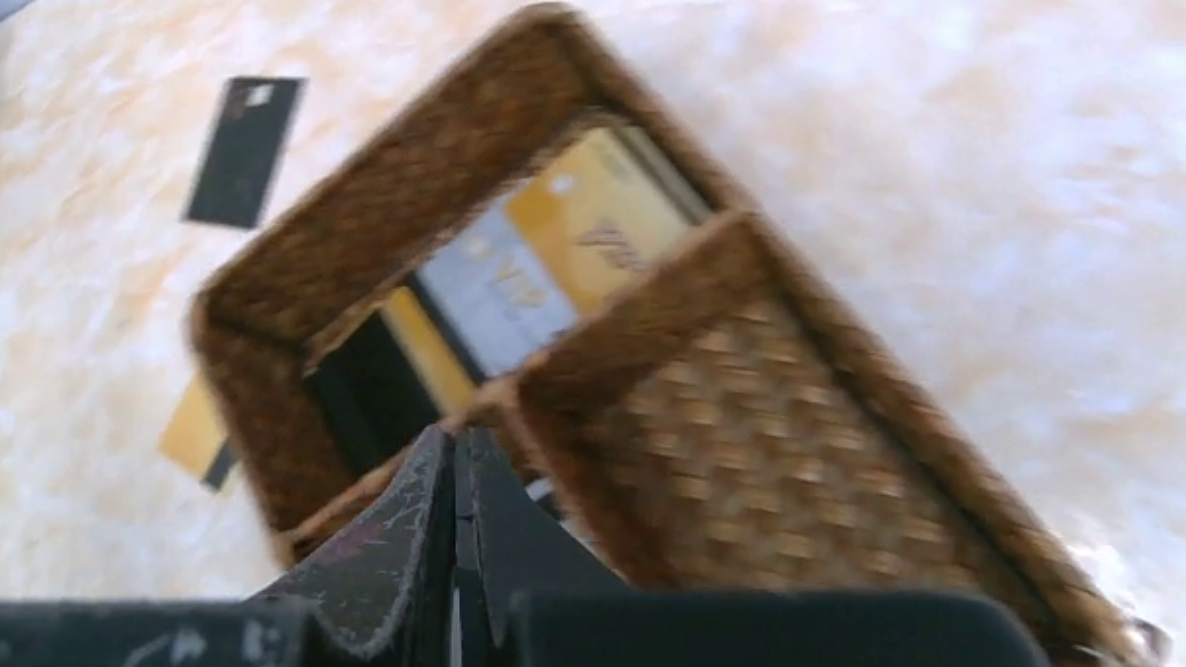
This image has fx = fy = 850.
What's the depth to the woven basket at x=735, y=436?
Around 30.8 centimeters.

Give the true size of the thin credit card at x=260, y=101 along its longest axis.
Around 8.2 centimeters.

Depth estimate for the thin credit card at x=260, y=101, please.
Around 45.4 centimeters.

